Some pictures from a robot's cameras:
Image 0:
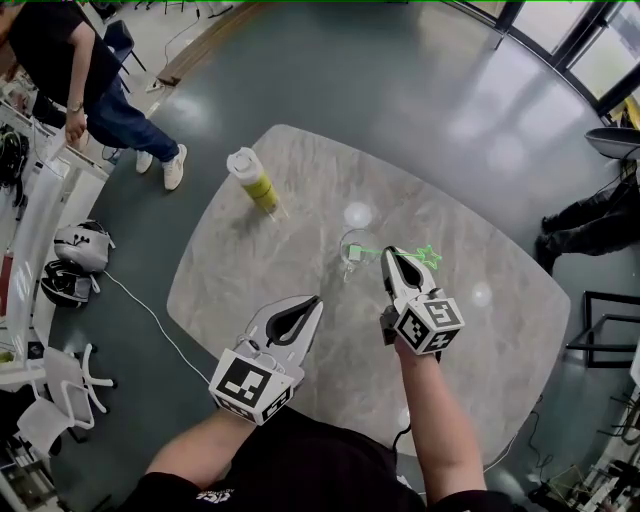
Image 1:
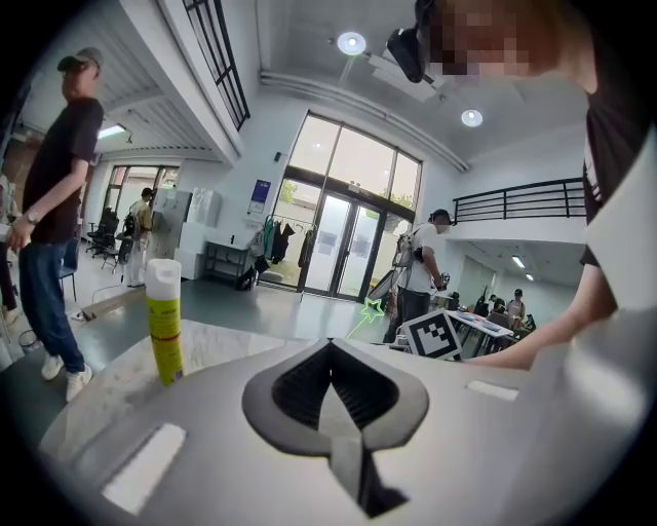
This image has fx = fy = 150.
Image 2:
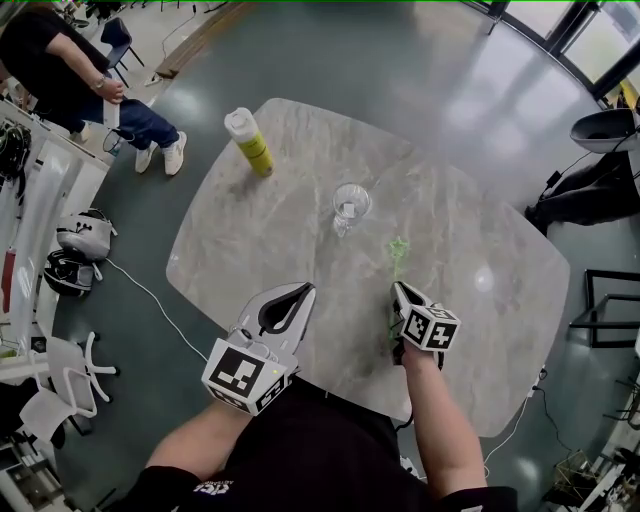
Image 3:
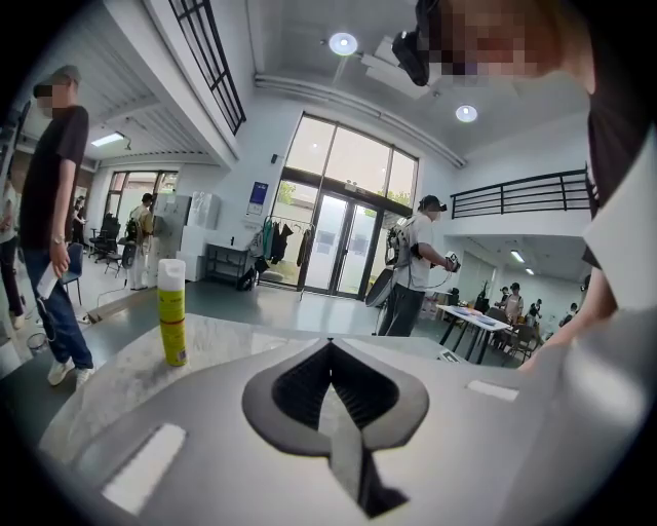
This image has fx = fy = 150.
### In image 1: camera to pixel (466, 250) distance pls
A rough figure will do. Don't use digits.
four hundred three centimetres

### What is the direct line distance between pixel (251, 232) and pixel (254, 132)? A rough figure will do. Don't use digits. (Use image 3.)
two hundred twenty-eight centimetres

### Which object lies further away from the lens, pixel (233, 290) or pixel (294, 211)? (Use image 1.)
pixel (294, 211)

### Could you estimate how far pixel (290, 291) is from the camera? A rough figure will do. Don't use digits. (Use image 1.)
three hundred thirty-one centimetres

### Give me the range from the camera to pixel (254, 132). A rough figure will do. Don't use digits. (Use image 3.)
two hundred sixty-two centimetres

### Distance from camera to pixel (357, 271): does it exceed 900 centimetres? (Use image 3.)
no

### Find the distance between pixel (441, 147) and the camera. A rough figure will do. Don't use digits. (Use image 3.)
three hundred thirteen centimetres

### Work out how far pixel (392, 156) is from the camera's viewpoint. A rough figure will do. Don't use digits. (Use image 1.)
three hundred fifty-five centimetres

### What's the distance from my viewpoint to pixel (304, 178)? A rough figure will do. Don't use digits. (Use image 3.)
three hundred eighteen centimetres

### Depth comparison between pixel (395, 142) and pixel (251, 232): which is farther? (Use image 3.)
pixel (395, 142)

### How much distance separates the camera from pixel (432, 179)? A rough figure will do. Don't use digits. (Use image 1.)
three hundred forty-nine centimetres

